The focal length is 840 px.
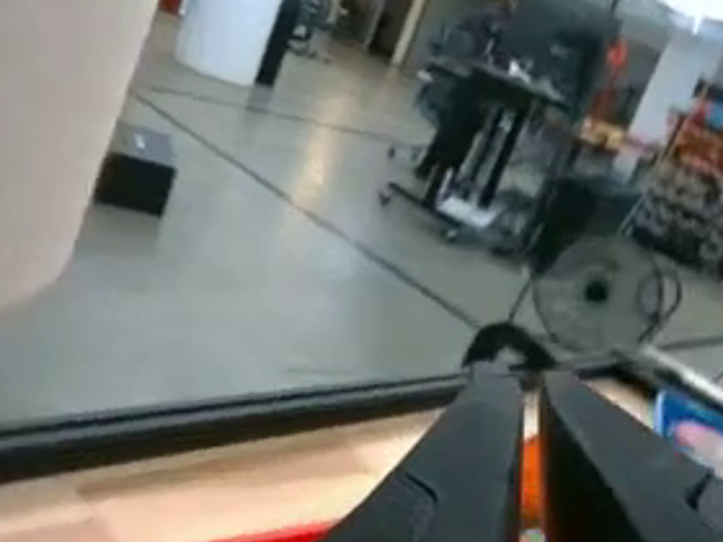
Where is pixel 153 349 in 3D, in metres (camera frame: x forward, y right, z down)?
(2.010, -0.476, 0.182)

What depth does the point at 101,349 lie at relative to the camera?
193.4cm

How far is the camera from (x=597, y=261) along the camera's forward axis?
329.0 centimetres

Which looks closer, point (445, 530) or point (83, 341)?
point (445, 530)

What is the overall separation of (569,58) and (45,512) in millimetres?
3379

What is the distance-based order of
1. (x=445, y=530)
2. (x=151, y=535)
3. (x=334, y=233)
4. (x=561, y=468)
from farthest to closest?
(x=334, y=233)
(x=151, y=535)
(x=561, y=468)
(x=445, y=530)

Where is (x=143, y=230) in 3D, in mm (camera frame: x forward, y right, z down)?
(2713, -676, -127)

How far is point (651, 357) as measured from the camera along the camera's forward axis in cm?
85.9

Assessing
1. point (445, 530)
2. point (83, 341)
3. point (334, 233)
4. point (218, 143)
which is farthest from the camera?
point (218, 143)

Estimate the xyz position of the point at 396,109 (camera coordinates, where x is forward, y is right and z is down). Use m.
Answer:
(4.644, 0.203, -0.897)

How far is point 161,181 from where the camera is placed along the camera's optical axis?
2.895 metres

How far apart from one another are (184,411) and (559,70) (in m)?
3.261

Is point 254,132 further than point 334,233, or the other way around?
point 254,132

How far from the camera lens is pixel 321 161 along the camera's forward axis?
4306 millimetres

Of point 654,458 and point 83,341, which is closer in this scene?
point 654,458

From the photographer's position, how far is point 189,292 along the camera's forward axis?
2.386 m

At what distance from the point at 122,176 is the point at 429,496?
2.930 metres

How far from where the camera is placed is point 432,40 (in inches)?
183.79

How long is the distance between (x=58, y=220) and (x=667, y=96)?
451.9 cm

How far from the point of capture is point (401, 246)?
11.298 ft

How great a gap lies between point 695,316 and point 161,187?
2.318 meters

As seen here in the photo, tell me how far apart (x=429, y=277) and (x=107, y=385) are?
5.338 ft

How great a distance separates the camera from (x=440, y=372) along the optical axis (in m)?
0.646
